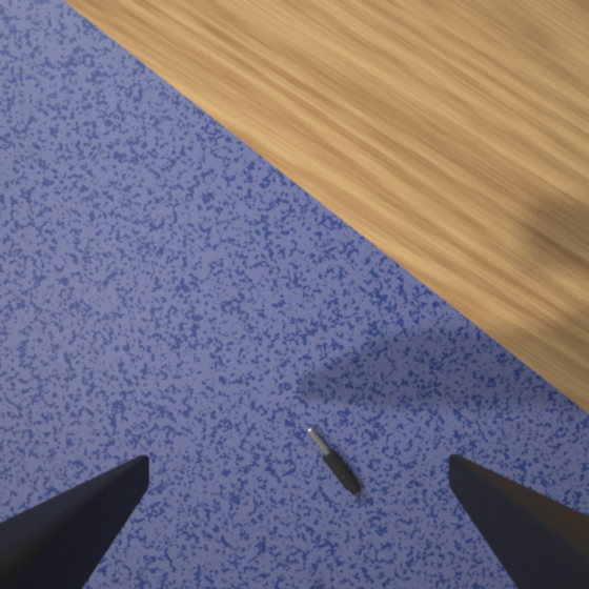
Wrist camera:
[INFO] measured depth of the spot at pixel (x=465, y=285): 0.220 m
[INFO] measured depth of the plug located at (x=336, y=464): 0.210 m
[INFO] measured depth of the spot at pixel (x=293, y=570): 0.219 m
